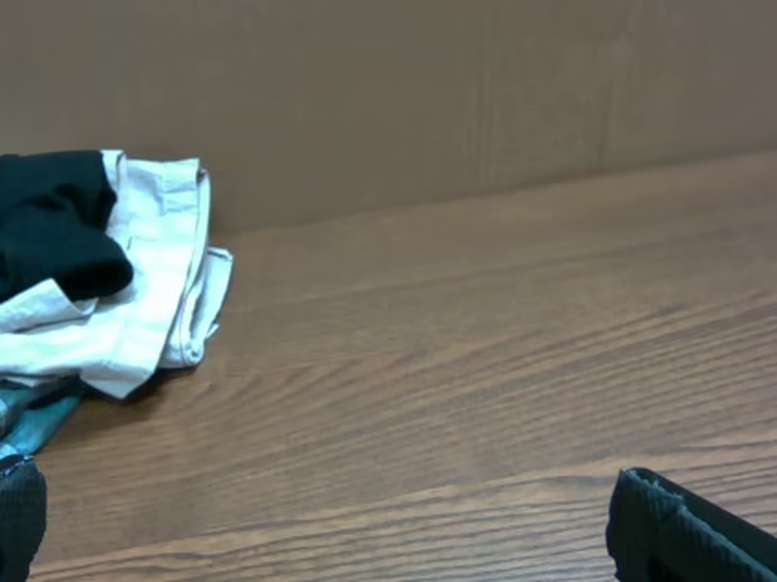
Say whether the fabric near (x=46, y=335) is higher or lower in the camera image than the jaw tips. higher
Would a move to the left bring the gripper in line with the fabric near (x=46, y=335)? yes
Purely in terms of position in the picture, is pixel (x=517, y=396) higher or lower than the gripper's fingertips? higher
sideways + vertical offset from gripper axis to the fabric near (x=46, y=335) left: 164 millimetres, down: 107 millimetres
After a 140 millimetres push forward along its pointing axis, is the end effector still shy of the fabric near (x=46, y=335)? yes
